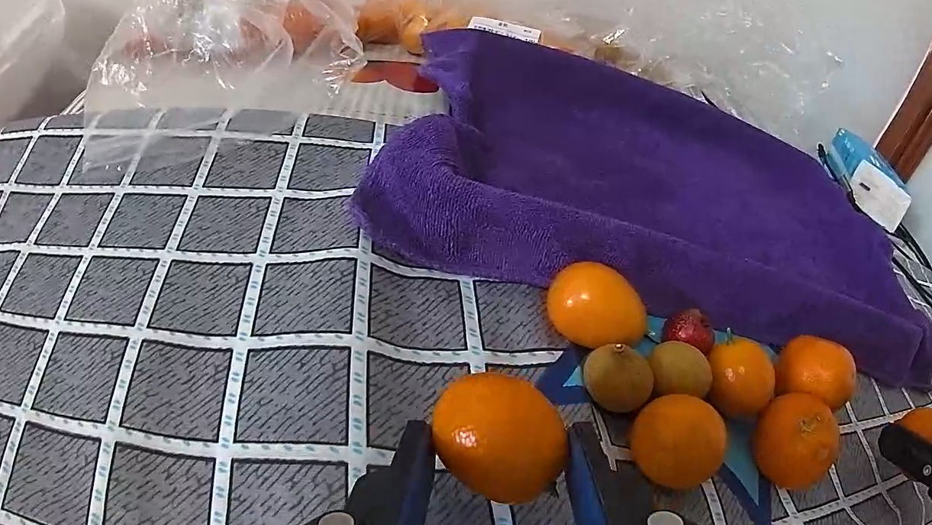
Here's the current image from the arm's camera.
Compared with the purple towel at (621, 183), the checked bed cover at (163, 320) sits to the left in the photo.
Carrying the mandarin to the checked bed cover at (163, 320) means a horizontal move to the left in the frame.
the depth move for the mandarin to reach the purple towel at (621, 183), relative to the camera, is farther
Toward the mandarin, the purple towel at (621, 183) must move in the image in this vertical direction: down.
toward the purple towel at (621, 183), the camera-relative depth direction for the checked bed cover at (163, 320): farther
